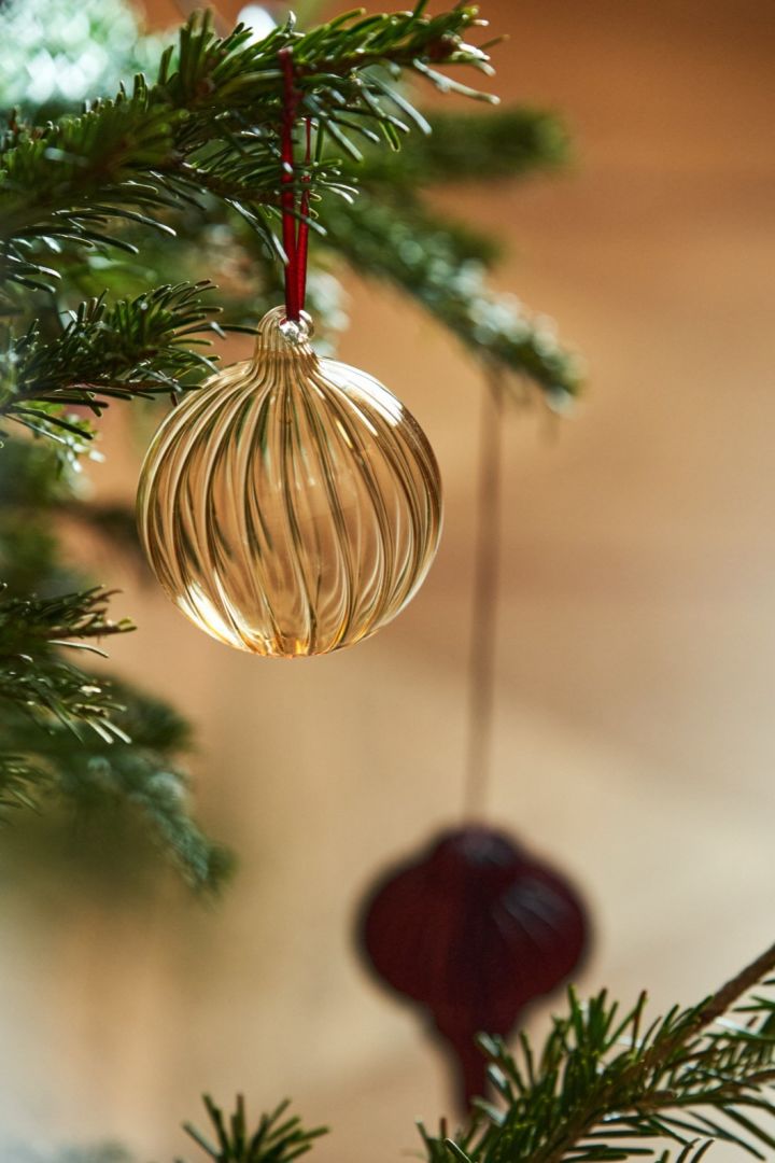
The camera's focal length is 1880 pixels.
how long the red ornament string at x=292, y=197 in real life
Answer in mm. 62
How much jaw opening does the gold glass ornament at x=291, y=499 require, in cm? 8.3
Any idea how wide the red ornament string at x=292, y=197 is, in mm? 6
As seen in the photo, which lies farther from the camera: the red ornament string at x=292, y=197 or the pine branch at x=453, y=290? pine branch
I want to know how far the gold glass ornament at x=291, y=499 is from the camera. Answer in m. 0.448
